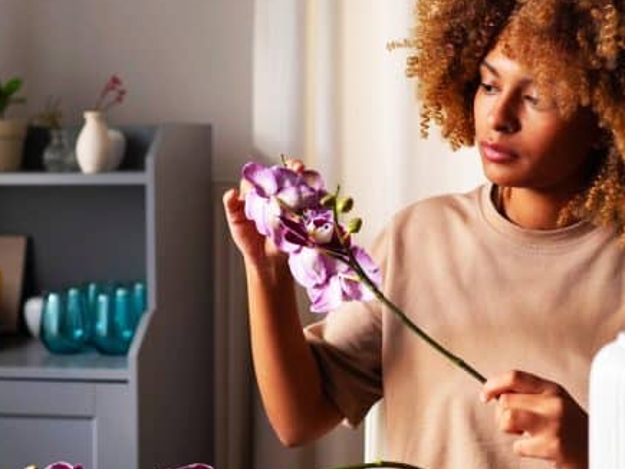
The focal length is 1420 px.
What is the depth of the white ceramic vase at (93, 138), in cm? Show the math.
Opposite edges: (92, 110), (92, 173)
Real span: about 13.6 cm
Span in the image = 173 - 110 = 63 px
Depth = focal length * real span / span in the image = 1420 * 13.6 / 63 = 306.5 cm
